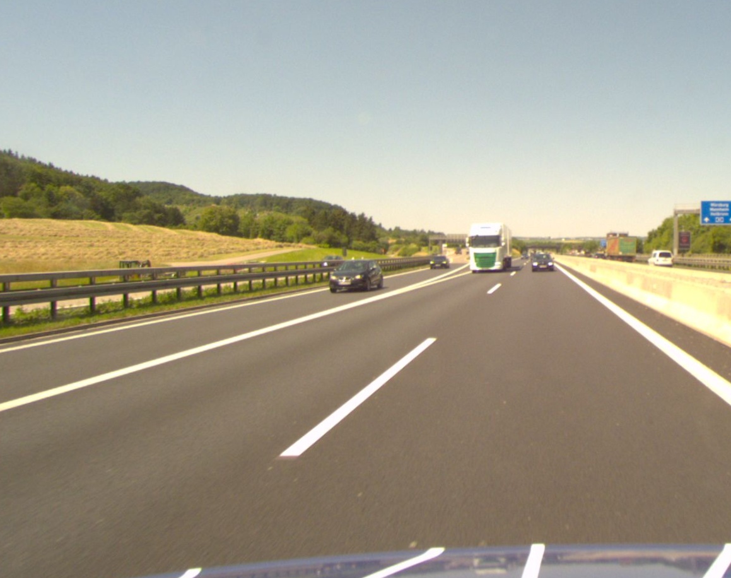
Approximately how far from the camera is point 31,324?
55.7 feet

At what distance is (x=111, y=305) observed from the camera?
20483mm

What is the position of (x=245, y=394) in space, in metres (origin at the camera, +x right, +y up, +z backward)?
(-1.32, -1.28, -7.91)

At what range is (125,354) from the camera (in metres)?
12.2

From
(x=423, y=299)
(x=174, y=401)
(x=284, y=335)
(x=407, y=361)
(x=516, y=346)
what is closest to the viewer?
(x=174, y=401)

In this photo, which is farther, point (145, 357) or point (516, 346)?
point (145, 357)

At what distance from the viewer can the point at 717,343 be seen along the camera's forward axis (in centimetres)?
806

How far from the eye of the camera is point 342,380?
828cm

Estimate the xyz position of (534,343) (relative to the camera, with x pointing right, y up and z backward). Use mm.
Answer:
(3048, -1000, -9972)

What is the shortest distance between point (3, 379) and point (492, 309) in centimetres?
1055

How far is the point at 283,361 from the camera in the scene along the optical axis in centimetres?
1009

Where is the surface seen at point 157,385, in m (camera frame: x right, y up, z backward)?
(-2.59, -1.28, -9.07)

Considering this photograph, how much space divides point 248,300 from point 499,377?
17.8 metres

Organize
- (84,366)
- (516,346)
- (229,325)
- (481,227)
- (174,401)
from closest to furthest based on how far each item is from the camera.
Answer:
(174,401)
(516,346)
(84,366)
(229,325)
(481,227)

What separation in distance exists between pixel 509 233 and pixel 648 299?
41.0 metres

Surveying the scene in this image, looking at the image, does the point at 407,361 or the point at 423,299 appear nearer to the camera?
the point at 407,361

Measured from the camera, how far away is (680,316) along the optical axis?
10628 mm

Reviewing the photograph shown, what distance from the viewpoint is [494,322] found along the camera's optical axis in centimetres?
1320

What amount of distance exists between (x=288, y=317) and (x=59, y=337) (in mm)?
4899

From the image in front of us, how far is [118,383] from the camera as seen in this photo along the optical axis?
31.3 feet

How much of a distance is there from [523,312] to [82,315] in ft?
40.2

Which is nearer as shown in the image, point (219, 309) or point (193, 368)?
point (193, 368)

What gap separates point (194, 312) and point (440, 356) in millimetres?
13116
